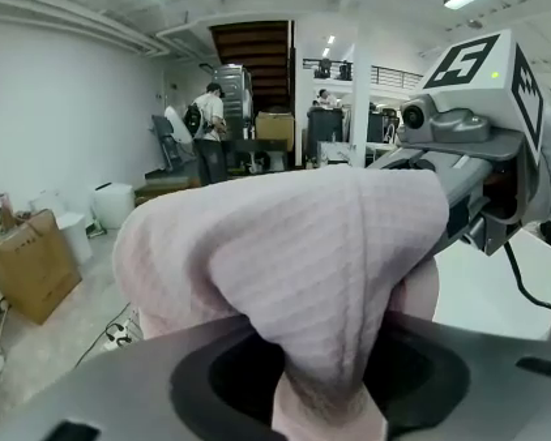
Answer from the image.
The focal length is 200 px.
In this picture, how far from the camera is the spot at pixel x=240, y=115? 2.9 m
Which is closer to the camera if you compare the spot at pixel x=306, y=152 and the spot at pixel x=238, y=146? The spot at pixel x=238, y=146
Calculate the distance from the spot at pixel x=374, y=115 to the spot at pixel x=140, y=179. 4.1 m
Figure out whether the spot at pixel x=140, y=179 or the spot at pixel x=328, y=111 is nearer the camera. The spot at pixel x=328, y=111
